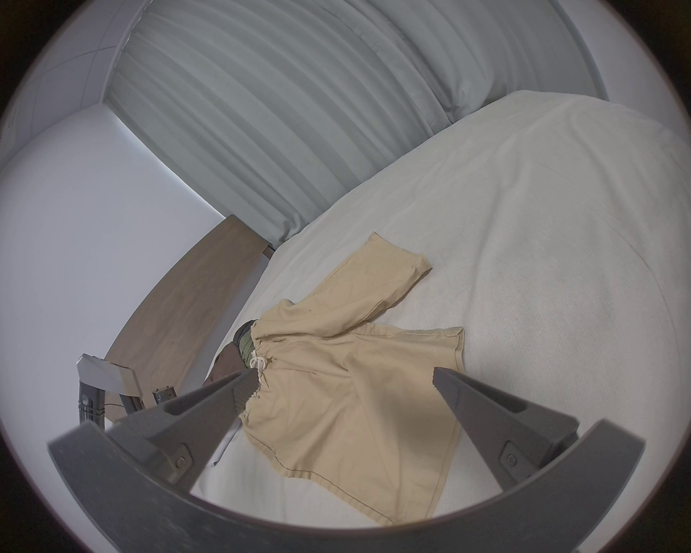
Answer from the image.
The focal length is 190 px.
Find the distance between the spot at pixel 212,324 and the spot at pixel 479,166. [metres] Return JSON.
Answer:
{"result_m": 1.320}
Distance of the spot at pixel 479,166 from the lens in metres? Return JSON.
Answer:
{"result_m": 0.350}
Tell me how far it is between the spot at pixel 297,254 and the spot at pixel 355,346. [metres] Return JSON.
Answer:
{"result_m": 0.722}
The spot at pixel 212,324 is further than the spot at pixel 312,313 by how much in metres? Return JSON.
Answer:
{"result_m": 0.502}
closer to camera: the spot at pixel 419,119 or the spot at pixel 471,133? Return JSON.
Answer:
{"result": "spot at pixel 471,133"}
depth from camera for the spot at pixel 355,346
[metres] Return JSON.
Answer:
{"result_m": 0.266}
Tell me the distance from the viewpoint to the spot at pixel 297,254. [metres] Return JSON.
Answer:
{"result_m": 0.908}
